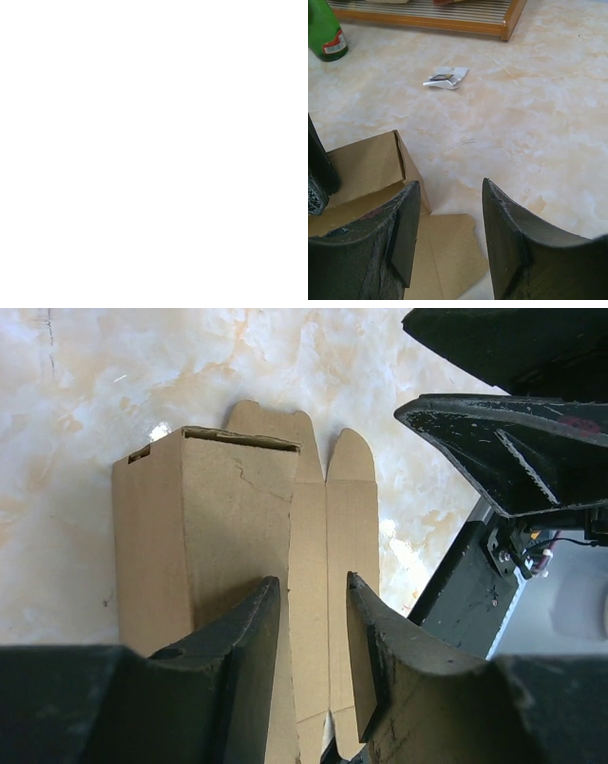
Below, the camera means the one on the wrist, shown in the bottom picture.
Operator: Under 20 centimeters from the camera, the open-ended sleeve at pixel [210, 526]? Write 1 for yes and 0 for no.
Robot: 1
